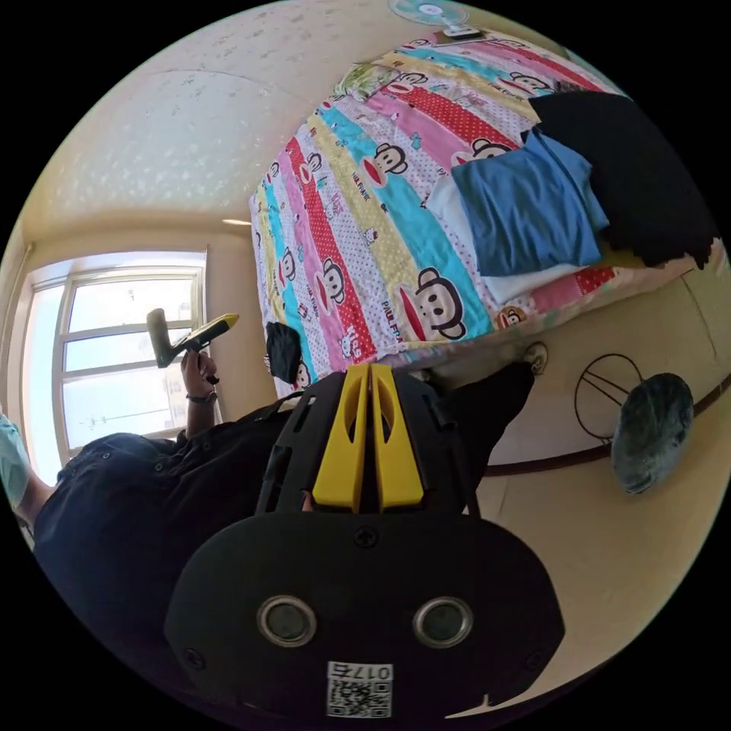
Q: So how much further back is the point at (241, 368) than the point at (360, 209), then?
a: 79.1 cm
b: 113.6 cm
A: a: 79.1 cm
Q: So how much further back is the point at (222, 376) than the point at (377, 223), then?
a: 72.7 cm
b: 19.4 cm
c: 10.0 cm
d: 37.6 cm
A: a: 72.7 cm
Q: how far between the point at (241, 368) and the point at (377, 223)
a: 55.0 cm
b: 199.7 cm
c: 84.6 cm
d: 129.9 cm
A: d: 129.9 cm
Q: How far is the point at (352, 225) to the point at (360, 209)?
a: 1.5 cm
b: 6.0 cm
c: 3.0 cm
d: 12.1 cm
A: b: 6.0 cm
Q: Kindly provide the distance between the point at (384, 250) and the point at (222, 376).
a: 79.8 cm
b: 217.3 cm
c: 131.6 cm
d: 48.3 cm
A: c: 131.6 cm
Q: Need depth of the point at (361, 213) from the camera.
a: 230.2 cm
b: 56.5 cm
c: 464.7 cm
d: 114.0 cm
A: b: 56.5 cm
Q: Along the viewing direction, how far away is the point at (352, 225)?
a: 59.5 cm
b: 115.8 cm
c: 225.2 cm
A: a: 59.5 cm
Q: How far back from the lens is the point at (384, 250)?
a: 26.4 cm
b: 52.9 cm
A: b: 52.9 cm
